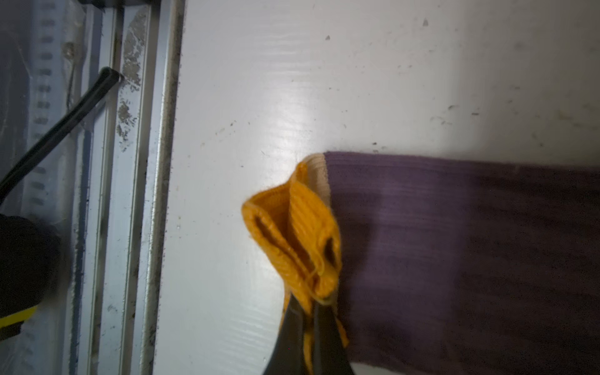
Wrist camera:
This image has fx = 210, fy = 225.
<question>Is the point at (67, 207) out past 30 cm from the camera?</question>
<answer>no</answer>
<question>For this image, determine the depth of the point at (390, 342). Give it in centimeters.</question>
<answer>~9.4 cm</answer>
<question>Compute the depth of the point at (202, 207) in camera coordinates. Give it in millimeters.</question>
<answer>~127 mm</answer>
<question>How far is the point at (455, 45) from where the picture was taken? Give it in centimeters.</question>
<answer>~9.2 cm</answer>
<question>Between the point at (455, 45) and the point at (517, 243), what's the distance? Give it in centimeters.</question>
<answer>~8.3 cm</answer>
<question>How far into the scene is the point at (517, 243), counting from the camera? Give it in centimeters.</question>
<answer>~8.6 cm</answer>
